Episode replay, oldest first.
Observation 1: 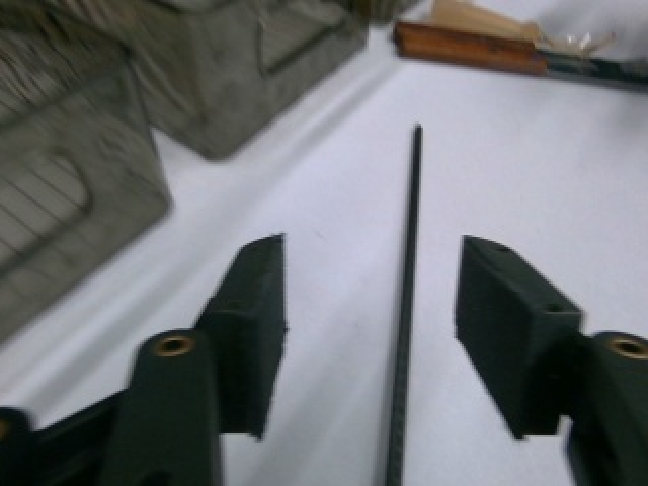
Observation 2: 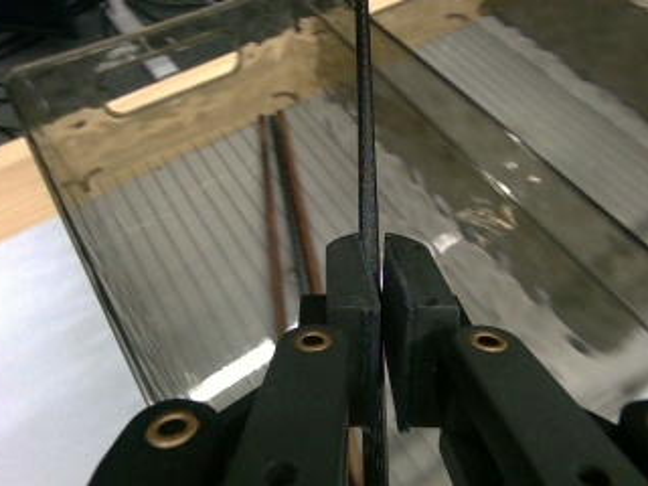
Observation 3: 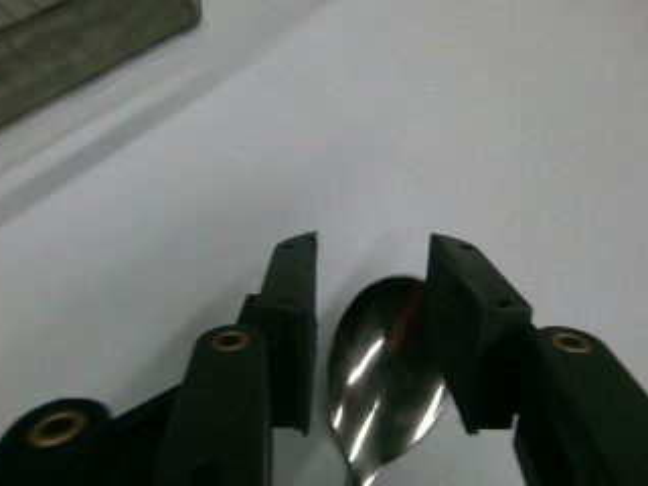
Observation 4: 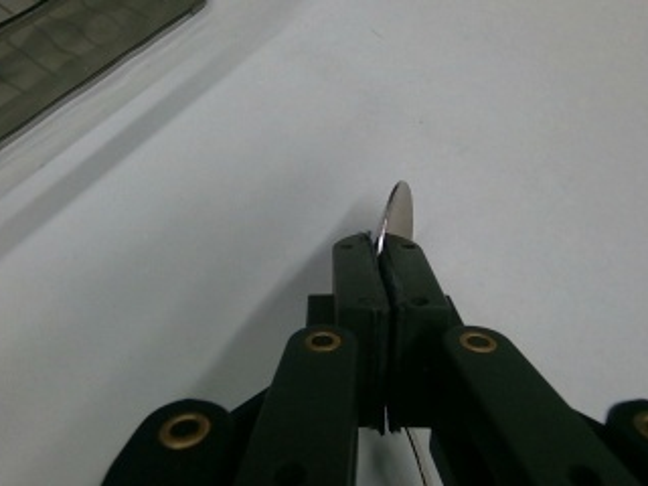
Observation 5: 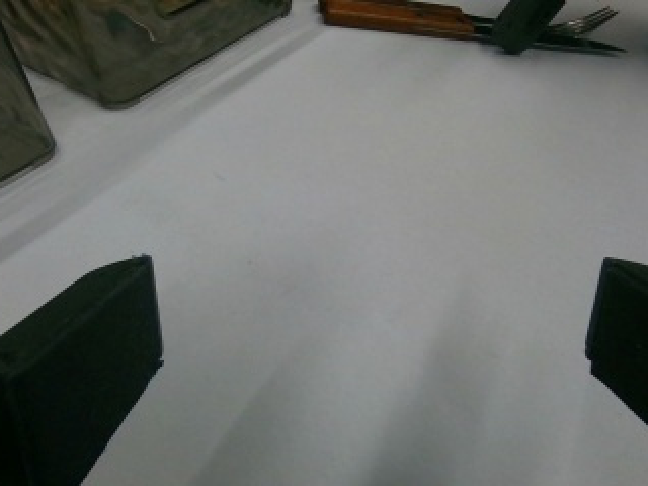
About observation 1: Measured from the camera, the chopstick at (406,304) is 18.5cm away.
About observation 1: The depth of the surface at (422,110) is 26.4cm.
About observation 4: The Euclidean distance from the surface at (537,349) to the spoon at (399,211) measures 5.7cm.
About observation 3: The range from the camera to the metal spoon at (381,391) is 10.7cm.
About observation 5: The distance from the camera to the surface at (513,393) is 14.0cm.
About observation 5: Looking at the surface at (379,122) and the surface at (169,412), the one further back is the surface at (379,122).
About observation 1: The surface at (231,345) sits 7.4cm from the camera.
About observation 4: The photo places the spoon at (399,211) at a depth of 12.3cm.
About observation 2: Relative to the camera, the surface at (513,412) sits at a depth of 5.5cm.
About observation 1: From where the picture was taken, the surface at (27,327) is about 16.8cm away.
